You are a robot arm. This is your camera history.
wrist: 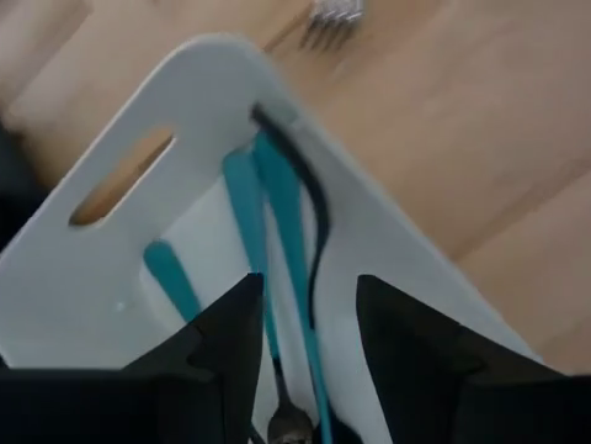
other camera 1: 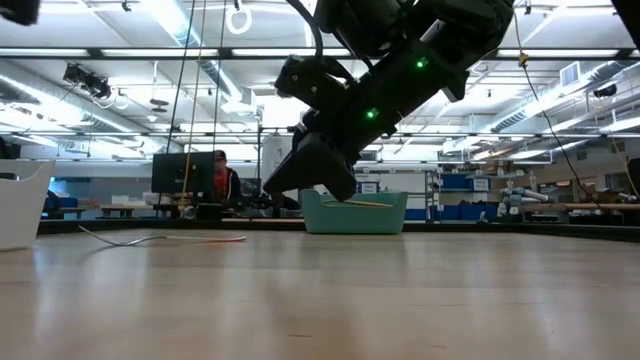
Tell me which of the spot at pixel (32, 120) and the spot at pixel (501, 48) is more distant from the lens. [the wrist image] the spot at pixel (32, 120)
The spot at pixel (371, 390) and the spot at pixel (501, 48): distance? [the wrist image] about 16.3 centimeters
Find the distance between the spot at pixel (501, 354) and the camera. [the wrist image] about 6.5 centimeters
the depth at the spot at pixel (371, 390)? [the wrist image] about 18.5 centimeters
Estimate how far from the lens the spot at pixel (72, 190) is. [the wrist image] about 13.7 centimeters
